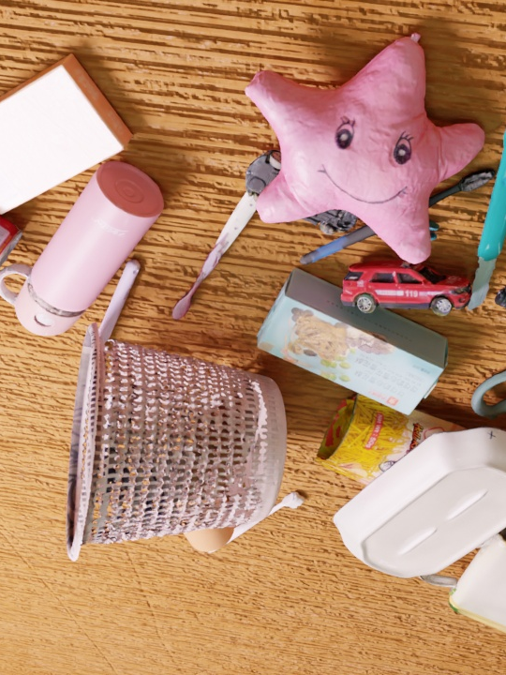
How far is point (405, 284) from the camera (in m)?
0.764
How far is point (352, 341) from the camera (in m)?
0.814
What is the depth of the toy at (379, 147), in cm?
68.4
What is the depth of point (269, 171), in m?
0.733
